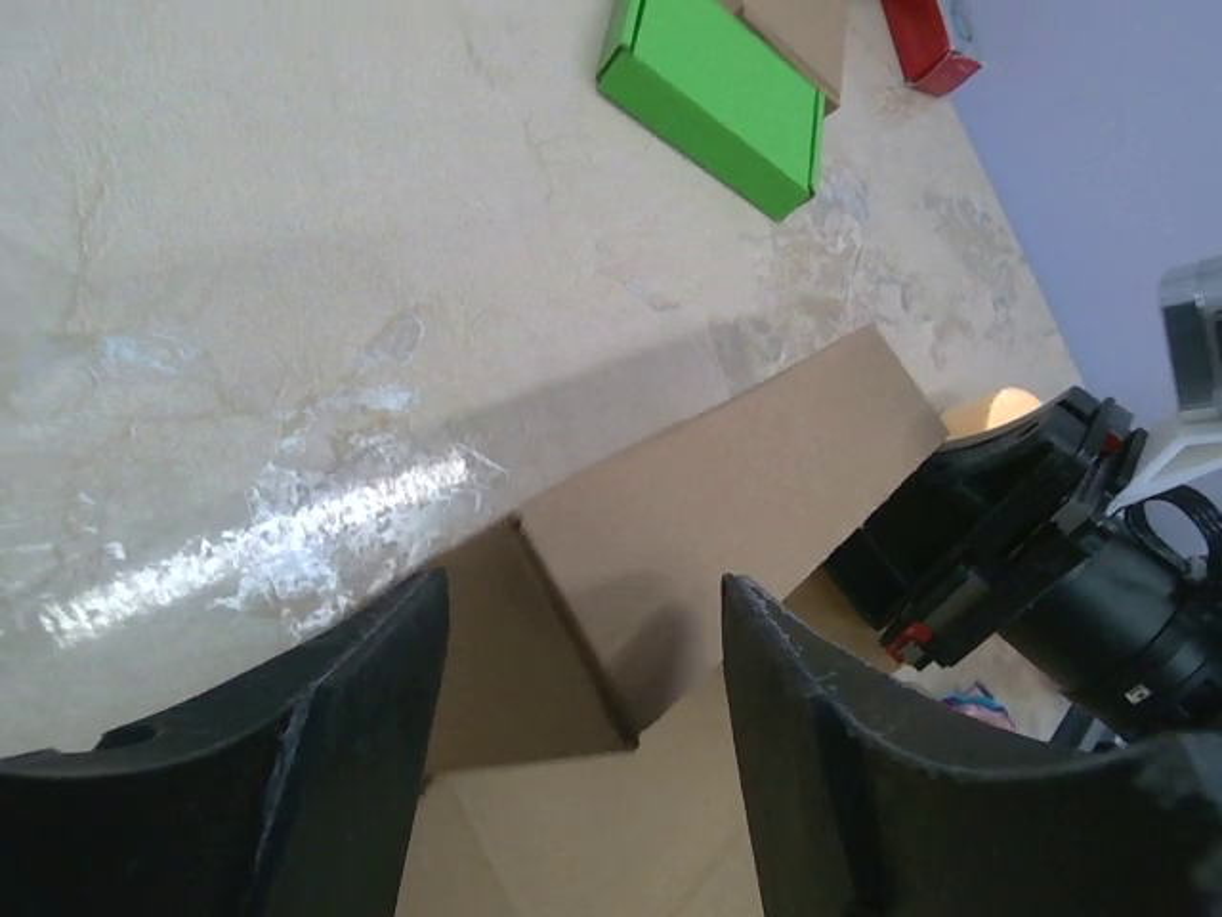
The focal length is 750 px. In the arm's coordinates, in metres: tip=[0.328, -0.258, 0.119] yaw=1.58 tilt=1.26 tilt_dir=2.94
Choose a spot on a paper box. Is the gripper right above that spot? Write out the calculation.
Paper box: pixel (587, 597)
Spot straight below the gripper: (582, 587)
Gap right in the image: about -0.002 m
Gap up in the image: about -0.003 m
Image right, in the arm's axes = (cos(yaw), sin(yaw)) = (cos(1.58), sin(1.58)) = (-0.009, 1.000)
Image up, in the arm's axes = (-sin(yaw), cos(yaw)) = (-1.000, -0.009)
Move = gap right * image right + gap up * image up = -0.002 * (-0.009, 1.000) + (-0.003) * (-1.000, -0.009) = (0.003, -0.002) m
Goal = tip + move = (0.328, -0.258) + (0.003, -0.002) = (0.331, -0.260) m
Distance to move = sqrt(0.003^2 + (-0.002)^2) = 0.004 m
Lined up (within 0.02 m)? 0.004 < 0.02, so yes
